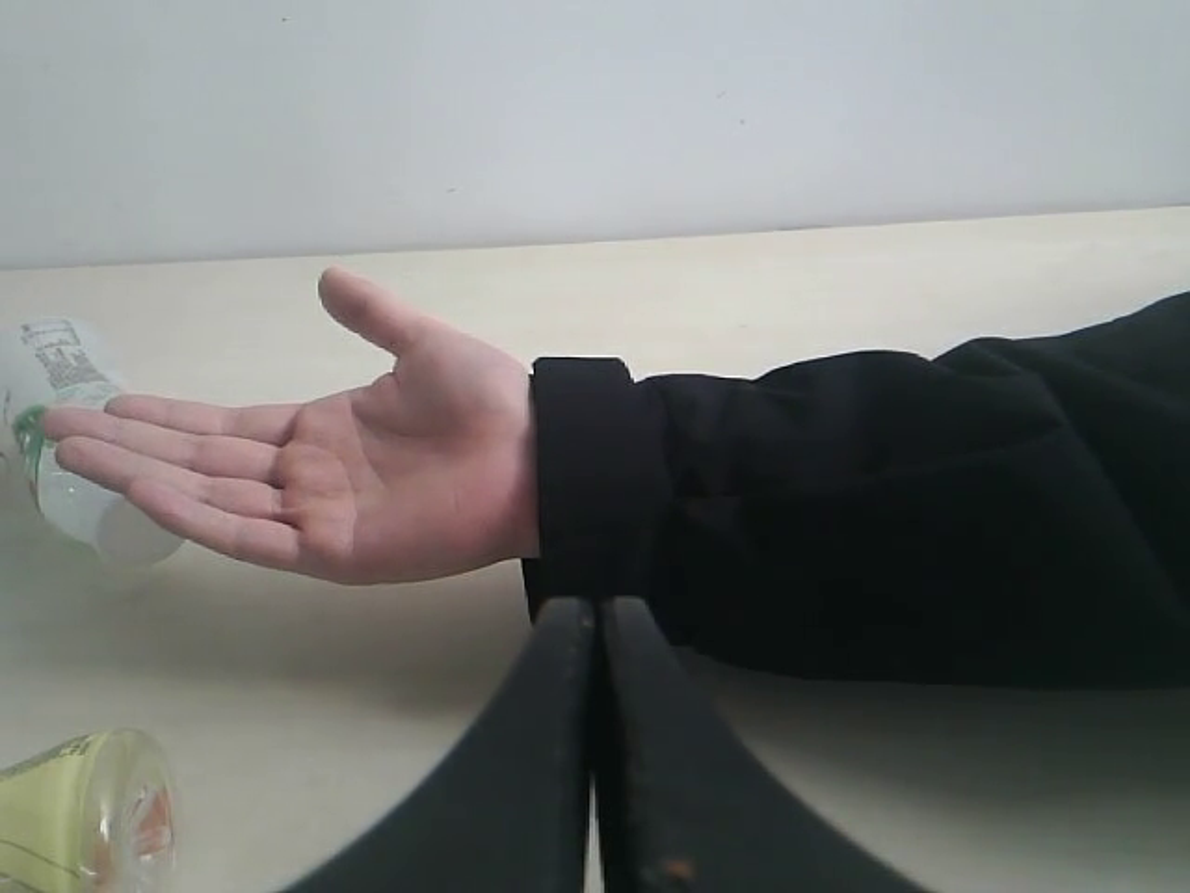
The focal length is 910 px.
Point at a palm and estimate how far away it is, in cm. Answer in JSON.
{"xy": [318, 467], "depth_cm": 30.5}
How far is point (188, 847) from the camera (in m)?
0.300
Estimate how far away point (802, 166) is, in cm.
66.0
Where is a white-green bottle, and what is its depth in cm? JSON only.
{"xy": [47, 373], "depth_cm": 43.0}
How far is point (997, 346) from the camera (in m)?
0.288
